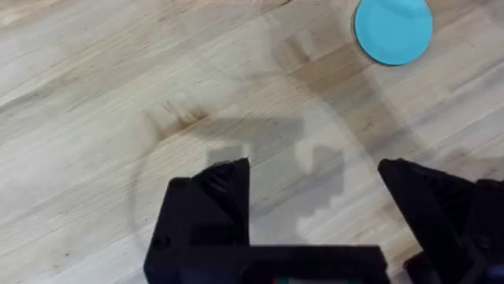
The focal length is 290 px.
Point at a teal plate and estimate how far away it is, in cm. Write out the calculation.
Position in the image: (392, 26)
Edges: (355, 32), (431, 32)
Apparent span = 431 - 355 = 76 px
Actual span ~ 11.3 cm
Distance from the camera = focal length * actual span / apparent span = 290 * 11.3 / 76 = 43.1 cm
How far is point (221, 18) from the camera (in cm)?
39.9
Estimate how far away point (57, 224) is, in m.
0.378
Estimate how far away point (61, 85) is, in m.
0.381
